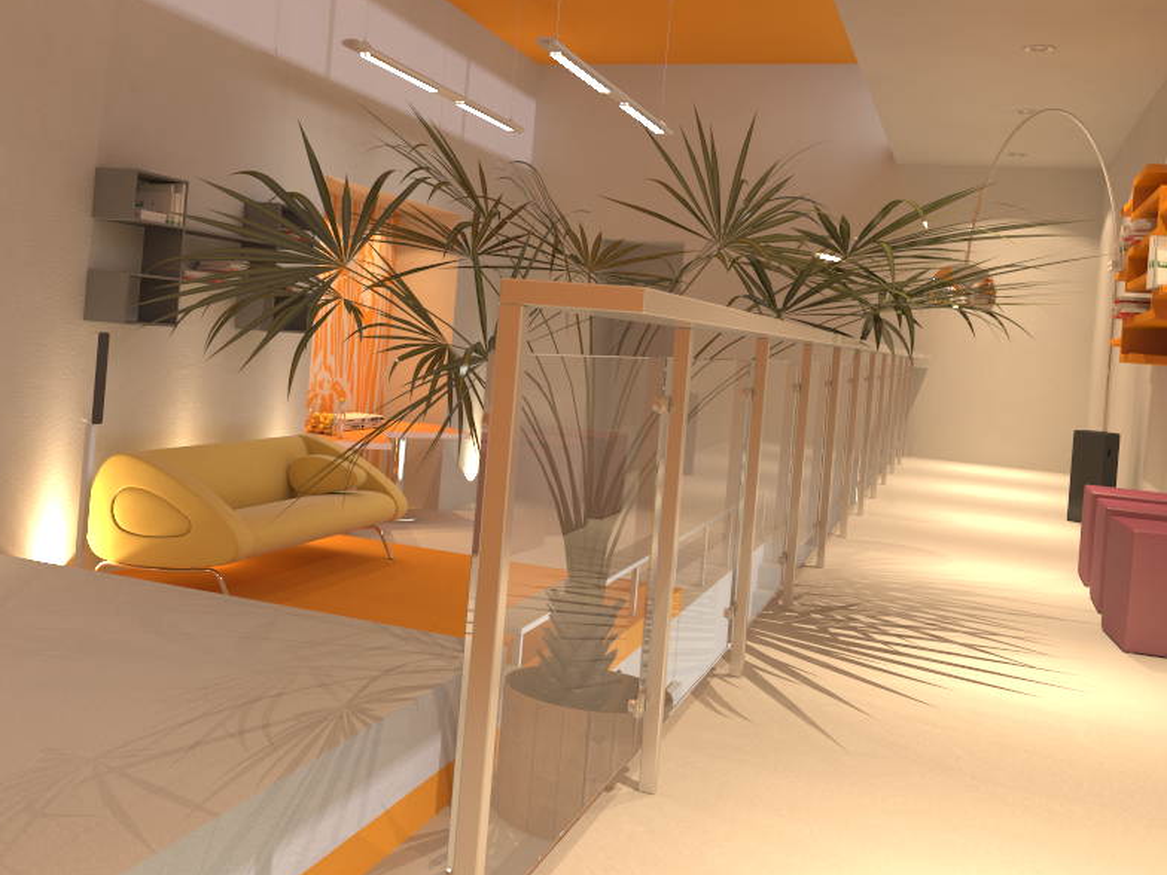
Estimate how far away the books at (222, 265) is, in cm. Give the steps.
Edges: (197, 266), (247, 266)
Real span ≈ 28.8 cm
Span in the image = 247 − 197 = 50 px
Focal length ≈ 1320 px
Distance from the camera = focal length × real span ÷ span in the image = 1320 × 28.8 ÷ 50 = 760.3 cm
